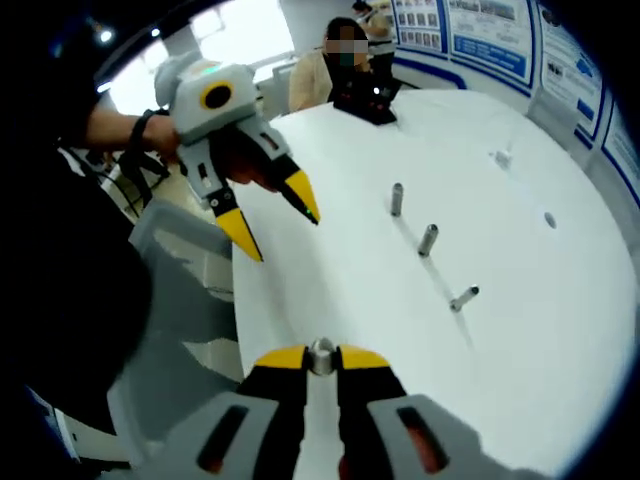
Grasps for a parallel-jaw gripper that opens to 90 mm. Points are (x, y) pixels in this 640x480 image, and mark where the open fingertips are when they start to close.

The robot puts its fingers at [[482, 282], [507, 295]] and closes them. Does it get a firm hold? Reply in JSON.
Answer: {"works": false, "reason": "misses"}

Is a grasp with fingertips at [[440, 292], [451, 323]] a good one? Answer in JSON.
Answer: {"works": false, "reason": "misses"}

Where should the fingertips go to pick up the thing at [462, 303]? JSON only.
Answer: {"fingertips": [[457, 285], [469, 314]]}

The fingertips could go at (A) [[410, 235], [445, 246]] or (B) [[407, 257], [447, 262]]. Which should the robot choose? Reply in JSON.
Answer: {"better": "A", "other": "misses"}

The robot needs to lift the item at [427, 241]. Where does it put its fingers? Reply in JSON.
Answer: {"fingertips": [[415, 239], [440, 246]]}

